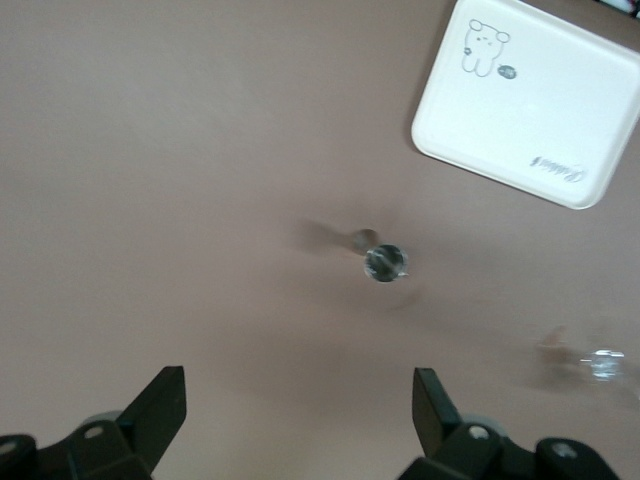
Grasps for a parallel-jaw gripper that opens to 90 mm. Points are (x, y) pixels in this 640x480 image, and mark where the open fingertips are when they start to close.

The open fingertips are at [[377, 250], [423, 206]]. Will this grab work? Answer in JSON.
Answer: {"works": false, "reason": "finger_hits_object"}

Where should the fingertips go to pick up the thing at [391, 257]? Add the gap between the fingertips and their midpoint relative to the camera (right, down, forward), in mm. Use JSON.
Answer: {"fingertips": [[360, 275], [399, 238]], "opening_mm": 66, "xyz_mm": [69, 16, 475]}

